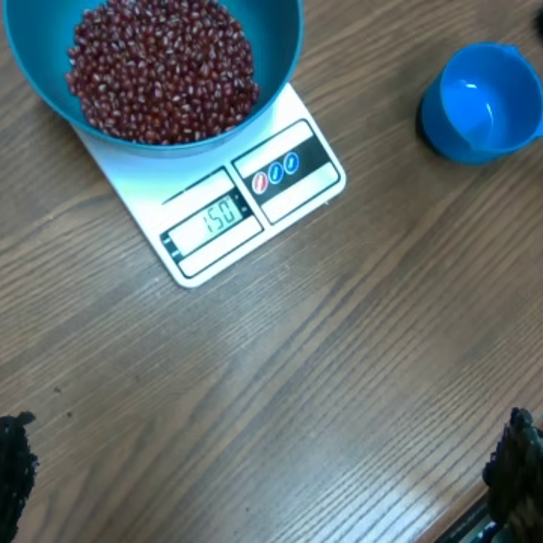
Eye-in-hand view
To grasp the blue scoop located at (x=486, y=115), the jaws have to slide right.
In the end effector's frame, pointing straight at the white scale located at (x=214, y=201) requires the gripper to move down.
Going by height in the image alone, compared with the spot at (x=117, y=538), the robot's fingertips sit higher.
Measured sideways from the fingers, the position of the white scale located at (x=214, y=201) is 4.1 cm left.
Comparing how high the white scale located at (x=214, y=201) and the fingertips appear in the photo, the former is higher.
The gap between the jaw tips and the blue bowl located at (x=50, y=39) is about 31.2 cm.
